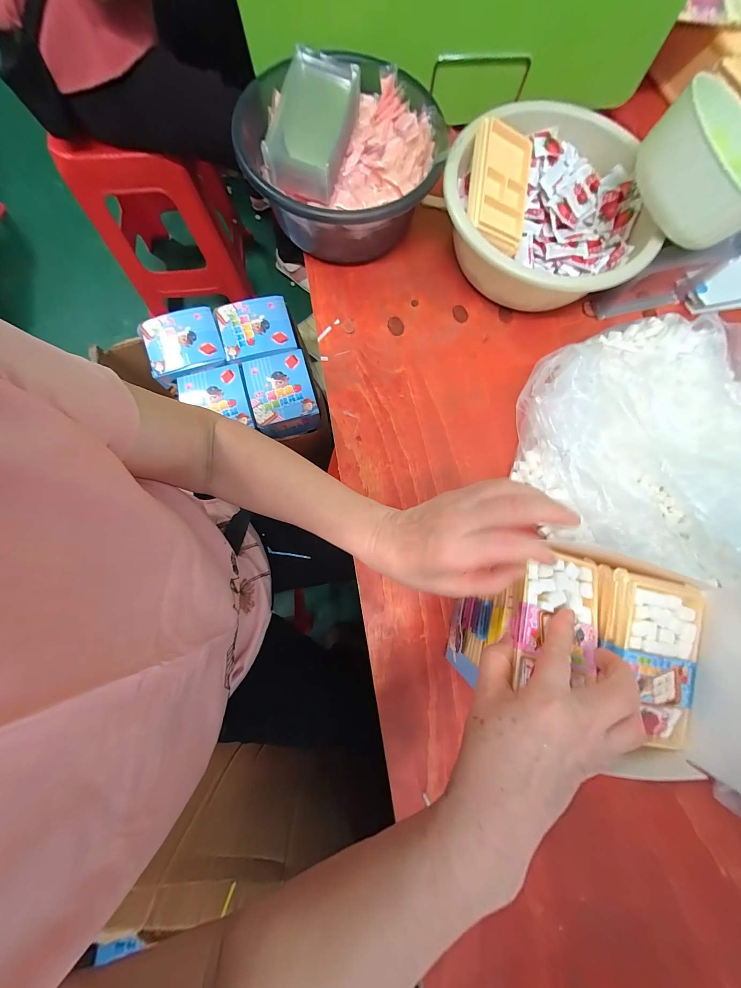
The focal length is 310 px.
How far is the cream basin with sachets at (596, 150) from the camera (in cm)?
44.1
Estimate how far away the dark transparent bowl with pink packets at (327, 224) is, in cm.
43.1
